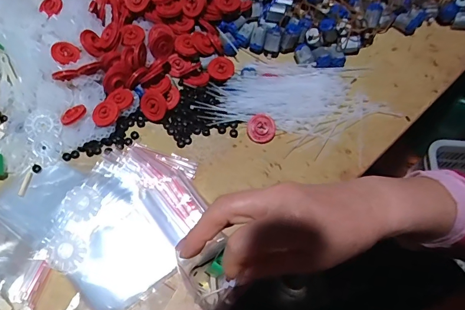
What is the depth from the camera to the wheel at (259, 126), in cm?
43.4
